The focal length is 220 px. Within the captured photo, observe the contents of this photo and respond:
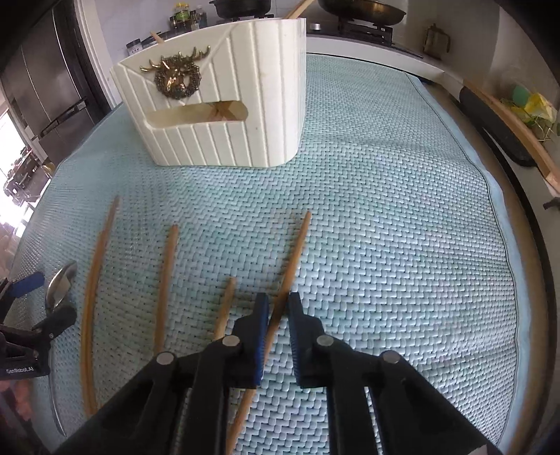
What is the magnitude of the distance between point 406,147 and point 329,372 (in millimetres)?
228

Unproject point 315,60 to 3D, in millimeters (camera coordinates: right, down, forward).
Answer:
(86, -405, 346)

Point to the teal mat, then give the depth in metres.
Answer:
(385, 245), 0.140 metres

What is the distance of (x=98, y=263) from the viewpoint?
142 millimetres

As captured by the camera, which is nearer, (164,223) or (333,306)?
(333,306)

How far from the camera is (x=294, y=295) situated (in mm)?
118

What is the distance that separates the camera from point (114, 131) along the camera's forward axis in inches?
10.74

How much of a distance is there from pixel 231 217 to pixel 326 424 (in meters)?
0.154

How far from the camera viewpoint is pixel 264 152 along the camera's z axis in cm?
16.2

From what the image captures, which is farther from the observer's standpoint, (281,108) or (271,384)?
(281,108)

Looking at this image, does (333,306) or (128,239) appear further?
(128,239)

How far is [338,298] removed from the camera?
125 millimetres

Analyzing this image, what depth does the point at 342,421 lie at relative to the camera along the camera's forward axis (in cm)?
4.0

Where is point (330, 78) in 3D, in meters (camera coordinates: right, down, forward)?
(0.097, -0.297, 0.299)

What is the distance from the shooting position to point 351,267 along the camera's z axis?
0.438 ft

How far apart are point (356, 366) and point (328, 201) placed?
123 millimetres

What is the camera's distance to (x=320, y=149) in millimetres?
189

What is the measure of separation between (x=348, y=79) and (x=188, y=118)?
33.0cm
